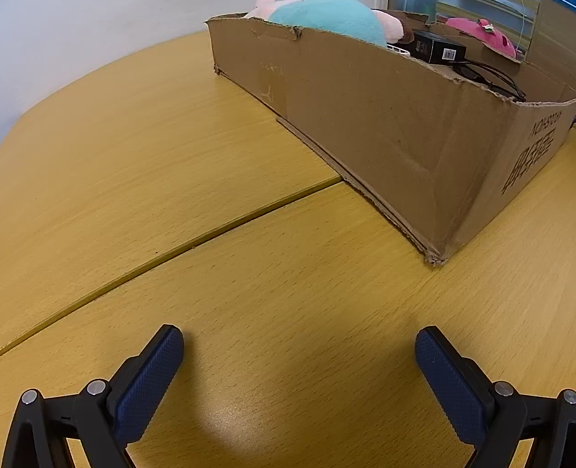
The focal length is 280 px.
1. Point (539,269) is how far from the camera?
12.6 cm
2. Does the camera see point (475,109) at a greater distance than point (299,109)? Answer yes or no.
No
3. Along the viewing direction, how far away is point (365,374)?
10.2 cm
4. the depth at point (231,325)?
11.9 cm
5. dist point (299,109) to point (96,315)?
18.5 cm
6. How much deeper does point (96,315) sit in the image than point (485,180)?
3.4 cm
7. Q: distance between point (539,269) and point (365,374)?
13.8 cm
